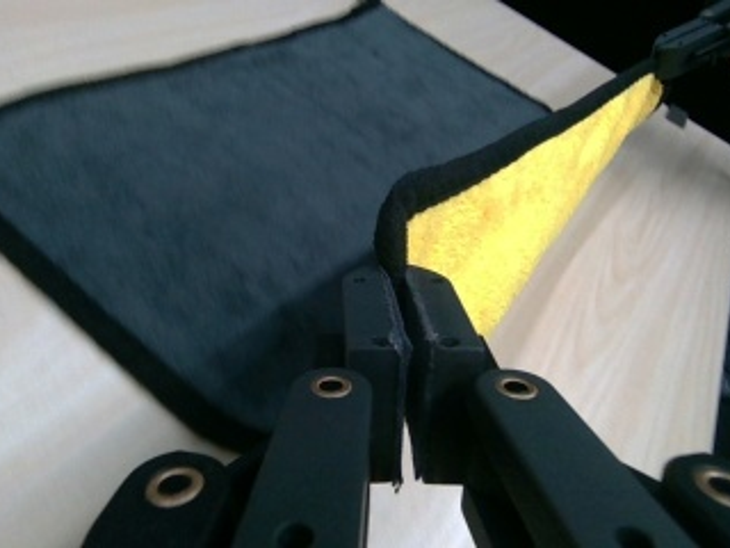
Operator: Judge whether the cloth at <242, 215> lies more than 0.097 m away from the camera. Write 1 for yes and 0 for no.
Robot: 1
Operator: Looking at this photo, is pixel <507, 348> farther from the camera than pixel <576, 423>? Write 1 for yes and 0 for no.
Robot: 1
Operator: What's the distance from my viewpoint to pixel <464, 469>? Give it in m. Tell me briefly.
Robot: Roughly 0.080 m.
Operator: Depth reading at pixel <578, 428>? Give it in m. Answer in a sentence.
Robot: I'd estimate 0.062 m.
